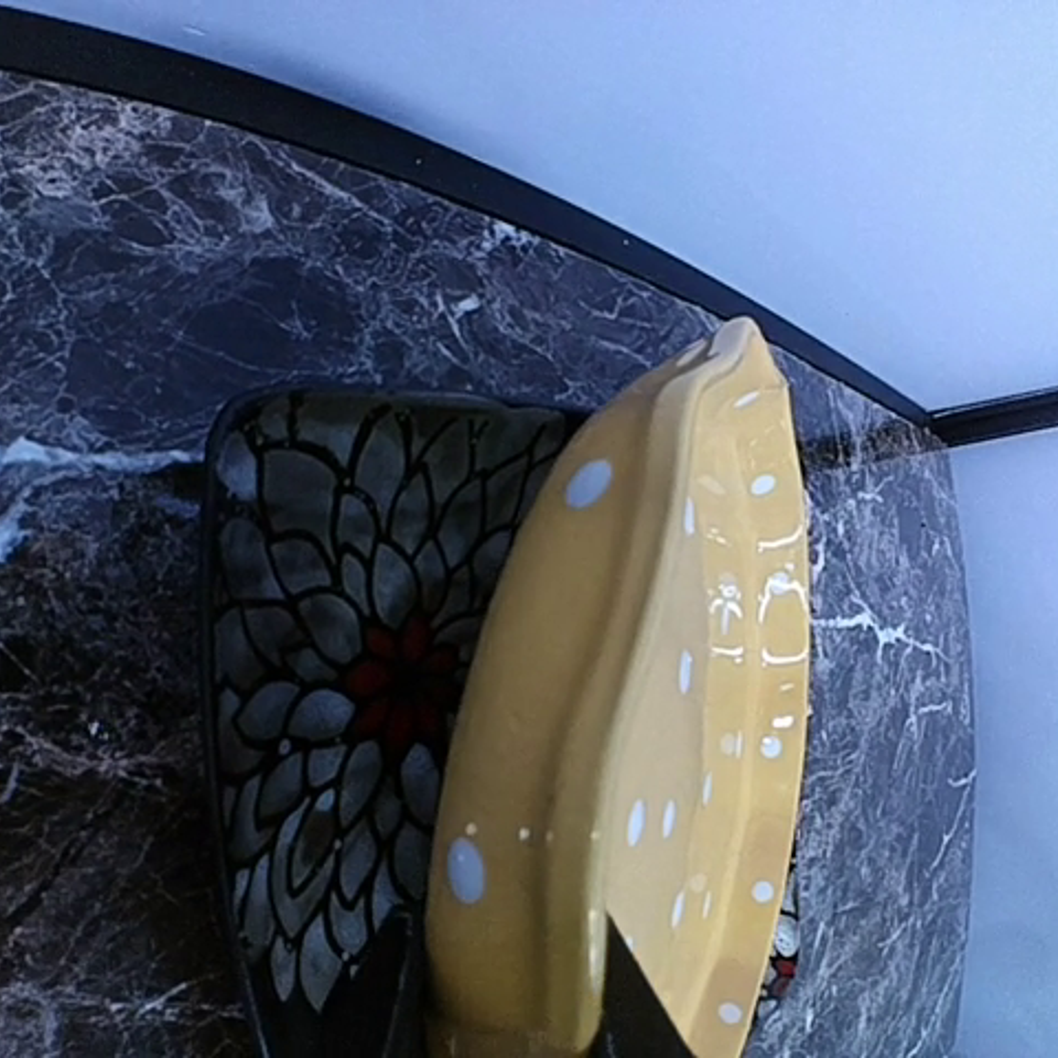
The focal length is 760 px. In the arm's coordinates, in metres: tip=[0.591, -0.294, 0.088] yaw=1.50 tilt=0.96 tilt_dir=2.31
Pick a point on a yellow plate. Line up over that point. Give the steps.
Yellow plate: at (591, 803)
Going straight down, the gripper lands at: (312, 872)
Gap right in the image ≈ -0.018 m (measured in the arm's xy plane; from this camera angle, the point appears right of the landing spot)
Gap up in the image ≈ 0.022 m
Image right, in the arm's axes = (cos(yaw), sin(yaw)) = (cos(1.50), sin(1.50)) = (0.071, 0.997)
Image up, in the arm's axes = (-sin(yaw), cos(yaw)) = (-0.997, 0.071)
Move = gap right × image right + gap up × image up = -0.018 × (0.071, 0.997) + 0.022 × (-0.997, 0.071) = (-0.023, -0.016) m
Goal = tip + move = (0.591, -0.294) + (-0.023, -0.016) = (0.568, -0.310) m
Length of the move = √((-0.023)² + (-0.016)²) = 0.028 m
Already lined up (within 0.02 m)? 0.028 ≥ 0.02, so no
